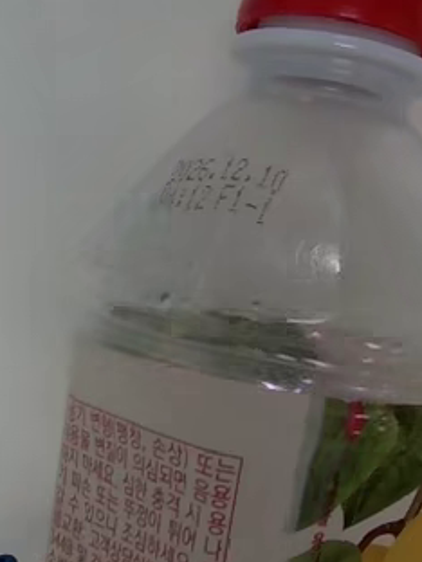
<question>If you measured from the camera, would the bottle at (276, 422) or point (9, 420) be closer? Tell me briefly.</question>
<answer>The bottle at (276, 422), it seems.</answer>
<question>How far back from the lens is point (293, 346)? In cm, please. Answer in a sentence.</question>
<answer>The camera is 8.9 cm from point (293, 346).</answer>
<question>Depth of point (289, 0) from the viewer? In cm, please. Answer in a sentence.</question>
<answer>Its depth is about 10.2 cm.</answer>
